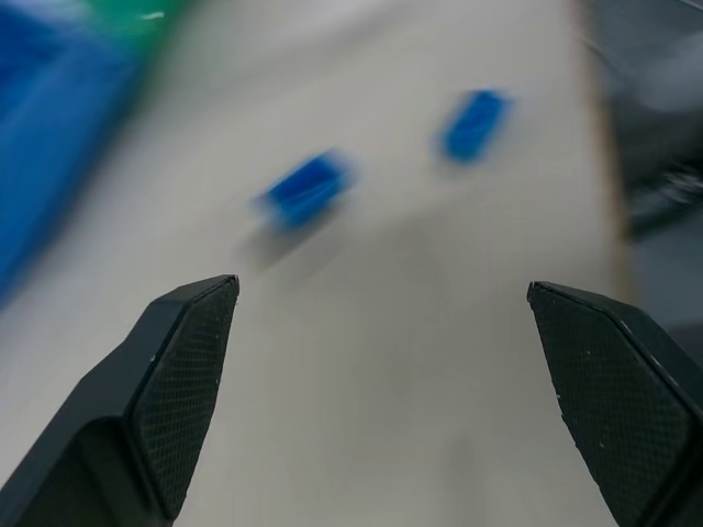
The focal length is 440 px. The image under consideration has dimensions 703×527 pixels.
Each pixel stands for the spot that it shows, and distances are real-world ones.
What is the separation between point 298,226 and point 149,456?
4.50 inches

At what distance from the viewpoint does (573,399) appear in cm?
8.2

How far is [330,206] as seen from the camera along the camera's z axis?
0.550 ft

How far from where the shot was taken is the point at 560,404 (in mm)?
88

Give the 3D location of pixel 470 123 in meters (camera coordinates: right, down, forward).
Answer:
(0.048, -0.057, 0.174)

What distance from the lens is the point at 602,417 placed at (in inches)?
2.85

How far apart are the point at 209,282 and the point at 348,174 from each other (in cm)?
9.5

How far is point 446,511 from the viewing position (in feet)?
0.338

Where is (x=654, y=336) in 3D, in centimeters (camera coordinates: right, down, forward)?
(4.8, 1.1, 6.8)

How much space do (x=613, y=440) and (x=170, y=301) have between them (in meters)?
0.078

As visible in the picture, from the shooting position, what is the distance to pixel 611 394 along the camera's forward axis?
70mm

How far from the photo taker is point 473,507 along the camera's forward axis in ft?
0.331

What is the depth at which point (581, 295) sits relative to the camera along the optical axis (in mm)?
84

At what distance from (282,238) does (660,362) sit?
127mm

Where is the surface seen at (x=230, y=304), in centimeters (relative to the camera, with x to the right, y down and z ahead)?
(-2.7, 0.9, 9.7)

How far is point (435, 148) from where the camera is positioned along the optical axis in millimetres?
171

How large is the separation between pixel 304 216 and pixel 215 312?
8.6 centimetres
